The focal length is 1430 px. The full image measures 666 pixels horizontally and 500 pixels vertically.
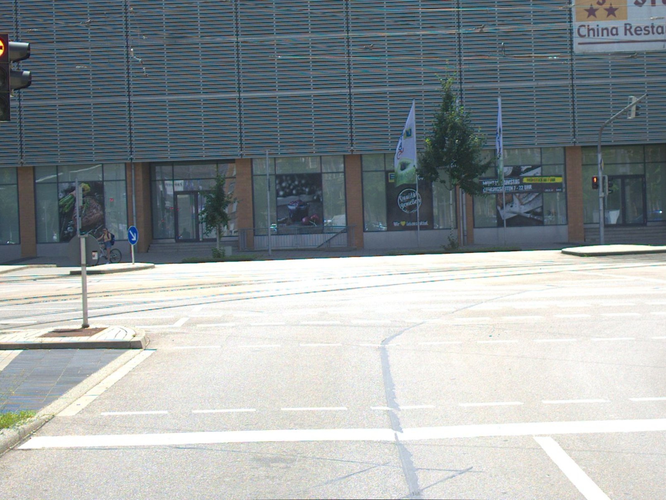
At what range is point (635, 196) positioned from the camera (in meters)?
71.0

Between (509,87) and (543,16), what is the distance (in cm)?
378

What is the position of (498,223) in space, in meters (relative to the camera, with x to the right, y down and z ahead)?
(8.05, -1.27, 69.33)

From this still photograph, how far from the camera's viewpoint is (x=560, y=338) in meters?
17.1

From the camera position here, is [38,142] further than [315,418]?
Yes

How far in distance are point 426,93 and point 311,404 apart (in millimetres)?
58075

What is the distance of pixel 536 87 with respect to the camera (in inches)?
2694

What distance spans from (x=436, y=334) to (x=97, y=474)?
9.48m

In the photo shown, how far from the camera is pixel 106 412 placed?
11.3 m

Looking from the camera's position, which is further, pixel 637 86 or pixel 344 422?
pixel 637 86

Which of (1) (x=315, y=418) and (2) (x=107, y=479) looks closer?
(2) (x=107, y=479)

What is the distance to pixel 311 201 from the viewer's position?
2747 inches

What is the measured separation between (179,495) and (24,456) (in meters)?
1.76

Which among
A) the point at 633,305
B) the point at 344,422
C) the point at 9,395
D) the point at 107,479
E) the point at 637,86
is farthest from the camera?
the point at 637,86

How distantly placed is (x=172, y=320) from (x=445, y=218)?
1960 inches

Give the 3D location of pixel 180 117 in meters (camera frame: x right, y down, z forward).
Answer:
(-7.42, -6.39, 69.38)

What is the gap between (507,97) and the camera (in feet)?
225

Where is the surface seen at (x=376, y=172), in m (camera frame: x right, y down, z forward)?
(2.12, -3.74, 69.57)

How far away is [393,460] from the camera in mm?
9047

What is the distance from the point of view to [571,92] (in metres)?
68.4

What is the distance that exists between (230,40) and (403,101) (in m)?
8.91

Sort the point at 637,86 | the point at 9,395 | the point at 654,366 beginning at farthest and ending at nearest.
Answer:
the point at 637,86, the point at 654,366, the point at 9,395

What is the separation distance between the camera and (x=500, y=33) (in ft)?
225
